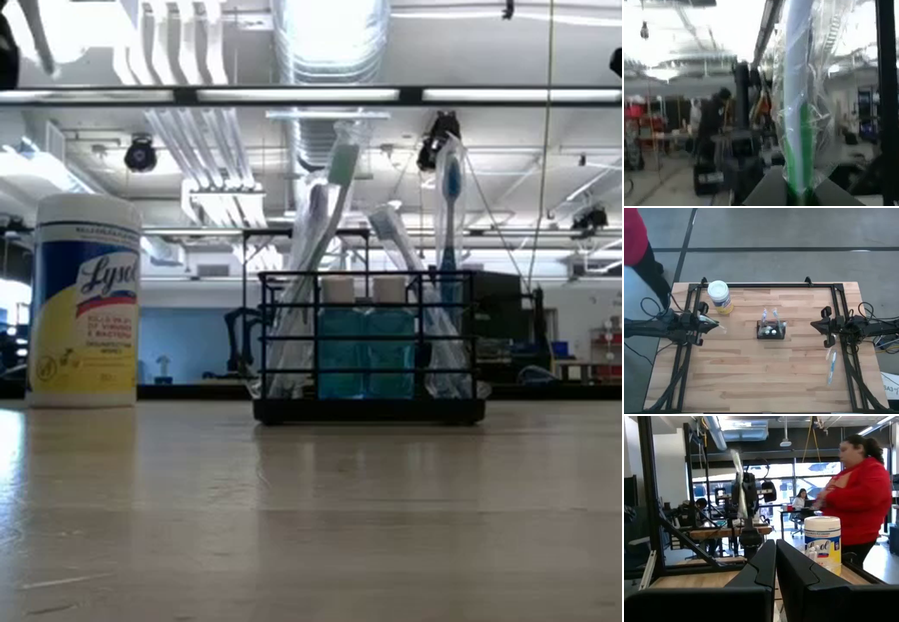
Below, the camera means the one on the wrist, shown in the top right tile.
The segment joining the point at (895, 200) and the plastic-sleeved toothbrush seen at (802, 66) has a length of 77.6 centimetres.
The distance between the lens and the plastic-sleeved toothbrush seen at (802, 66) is 8.9 centimetres.
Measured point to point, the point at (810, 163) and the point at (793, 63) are 2.9 centimetres apart.
